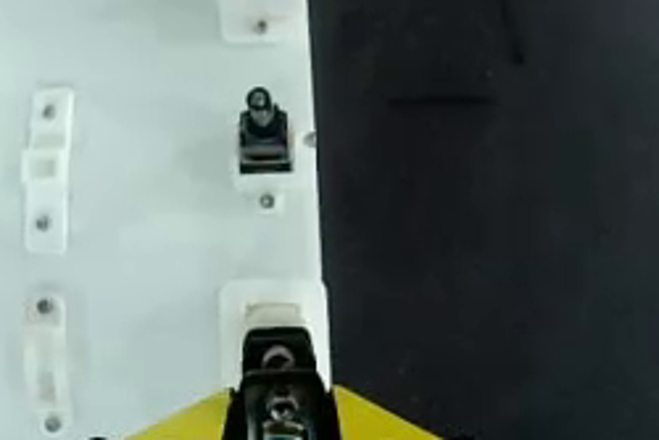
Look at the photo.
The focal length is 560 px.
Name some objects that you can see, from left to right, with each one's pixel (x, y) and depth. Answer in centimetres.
- white plastic holder: [46, 159]; 17.9 cm
- white plastic holder: [46, 349]; 17.3 cm

